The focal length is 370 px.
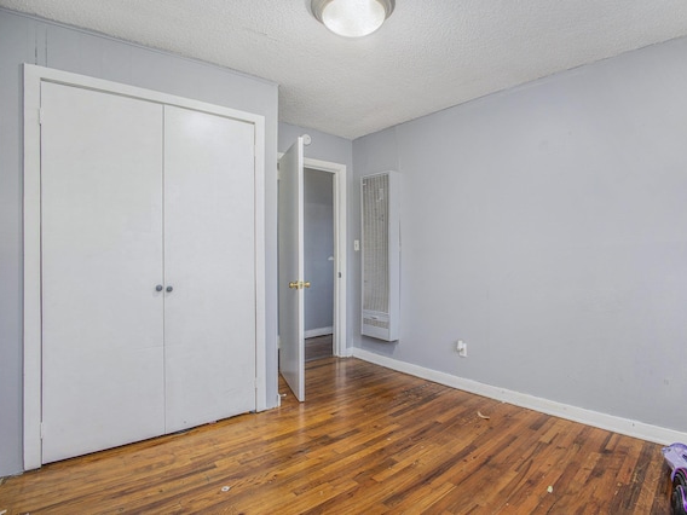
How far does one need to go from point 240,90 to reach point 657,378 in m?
3.37

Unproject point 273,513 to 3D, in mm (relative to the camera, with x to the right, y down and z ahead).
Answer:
(-309, 1145, 1666)

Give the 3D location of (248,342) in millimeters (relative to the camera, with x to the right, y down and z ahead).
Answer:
(-690, 623, 2723)

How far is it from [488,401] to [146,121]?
317cm

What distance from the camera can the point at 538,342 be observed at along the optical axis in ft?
9.03

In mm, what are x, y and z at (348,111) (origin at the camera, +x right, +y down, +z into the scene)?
(54, -1345, 3416)

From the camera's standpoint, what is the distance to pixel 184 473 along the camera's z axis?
78.9 inches

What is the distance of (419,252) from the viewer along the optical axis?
3583 millimetres

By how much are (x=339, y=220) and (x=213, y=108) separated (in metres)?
1.94

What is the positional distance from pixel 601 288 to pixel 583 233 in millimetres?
388

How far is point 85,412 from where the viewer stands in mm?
2169

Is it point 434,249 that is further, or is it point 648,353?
point 434,249

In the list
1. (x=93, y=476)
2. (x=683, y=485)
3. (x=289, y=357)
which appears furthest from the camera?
(x=289, y=357)

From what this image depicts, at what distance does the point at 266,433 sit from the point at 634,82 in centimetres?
328

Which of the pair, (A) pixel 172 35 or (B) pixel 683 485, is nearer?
(B) pixel 683 485

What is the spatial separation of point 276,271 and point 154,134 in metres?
1.22

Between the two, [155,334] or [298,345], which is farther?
[298,345]

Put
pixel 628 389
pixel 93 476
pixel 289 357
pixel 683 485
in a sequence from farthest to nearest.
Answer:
pixel 289 357 → pixel 628 389 → pixel 93 476 → pixel 683 485

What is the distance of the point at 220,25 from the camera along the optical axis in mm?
2144

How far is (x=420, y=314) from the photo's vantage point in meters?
3.57

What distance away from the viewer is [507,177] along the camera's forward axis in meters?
2.93

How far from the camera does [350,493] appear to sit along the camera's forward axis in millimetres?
1789

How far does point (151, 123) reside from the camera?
2370 millimetres
